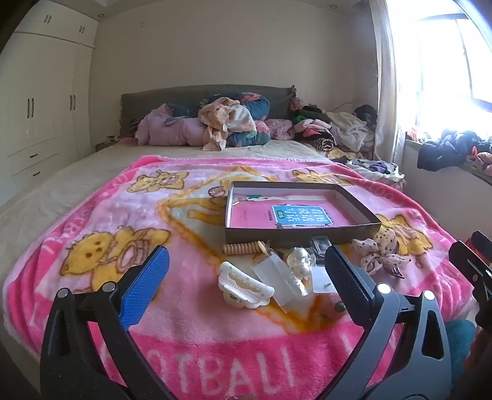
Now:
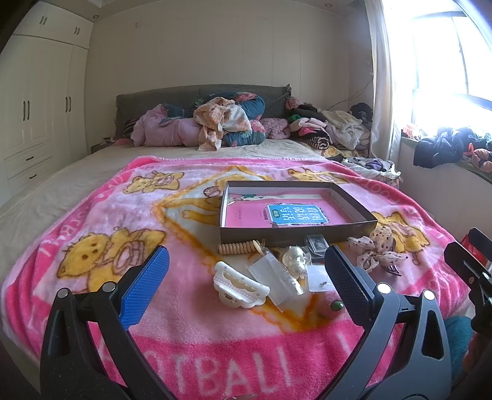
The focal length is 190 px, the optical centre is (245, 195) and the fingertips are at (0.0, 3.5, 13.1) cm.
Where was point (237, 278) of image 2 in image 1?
[242, 278]
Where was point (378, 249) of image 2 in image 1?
[382, 251]
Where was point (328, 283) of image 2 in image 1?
[331, 283]
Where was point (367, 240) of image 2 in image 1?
[371, 242]
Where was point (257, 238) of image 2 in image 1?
[262, 239]
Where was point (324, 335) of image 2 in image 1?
[328, 336]
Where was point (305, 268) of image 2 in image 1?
[309, 269]
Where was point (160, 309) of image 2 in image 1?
[165, 308]
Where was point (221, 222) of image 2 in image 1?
[226, 222]
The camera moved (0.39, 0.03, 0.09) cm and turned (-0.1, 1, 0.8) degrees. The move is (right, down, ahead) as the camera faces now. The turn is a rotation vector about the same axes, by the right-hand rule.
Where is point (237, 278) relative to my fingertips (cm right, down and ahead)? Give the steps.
Same point in image 1: (242, 278)
Lens distortion: small
Corrected for the turn = (242, 278) rotated by (0.1, -1, -0.8) degrees = (240, 278)
Disparity in x = 240 − 237 = 3 px, too small to triangulate
Depth by eye ≈ 21.4 cm
Right of the camera ≈ -1.0 cm
Down from the camera ≈ 9.9 cm
Offset = (right, down, depth) − fingertips = (-1.0, 9.9, 21.4) − (0.0, 3.5, 13.1) = (-1.0, 6.4, 8.3) cm
Between the fingers? no
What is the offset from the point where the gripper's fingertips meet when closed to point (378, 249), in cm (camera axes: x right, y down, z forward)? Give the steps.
Same point in image 1: (382, 251)
Lens distortion: too large to triangulate
Depth by eye ≈ 25.3 cm
Right of the camera ≈ 22.5 cm
Down from the camera ≈ 9.0 cm
Offset = (right, down, depth) − fingertips = (22.5, 9.0, 25.3) − (0.0, 3.5, 13.1) = (22.5, 5.5, 12.2) cm
Between the fingers? no
